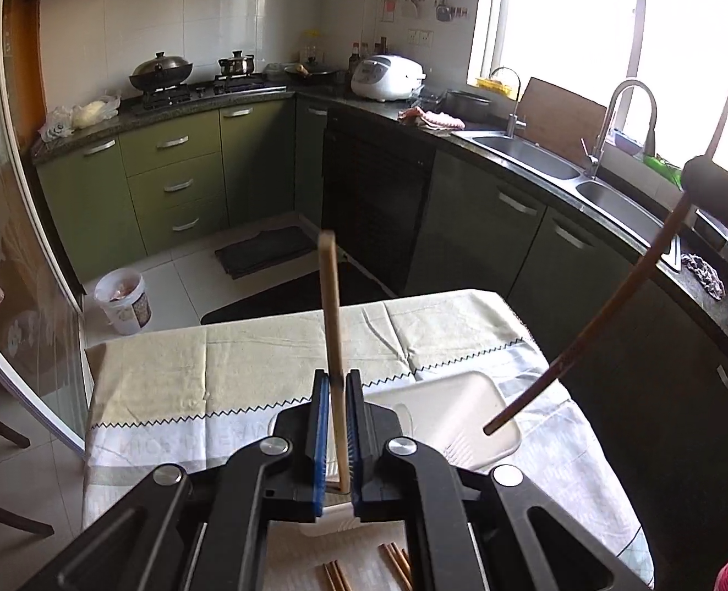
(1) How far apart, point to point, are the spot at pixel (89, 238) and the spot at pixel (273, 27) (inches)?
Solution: 63.5 in
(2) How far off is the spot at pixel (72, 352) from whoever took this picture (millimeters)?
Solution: 911 mm
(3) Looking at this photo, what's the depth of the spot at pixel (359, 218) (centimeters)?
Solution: 144.4 cm
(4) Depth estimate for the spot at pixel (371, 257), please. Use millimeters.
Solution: 1498 mm
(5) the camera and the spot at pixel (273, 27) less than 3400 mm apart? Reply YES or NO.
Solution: YES
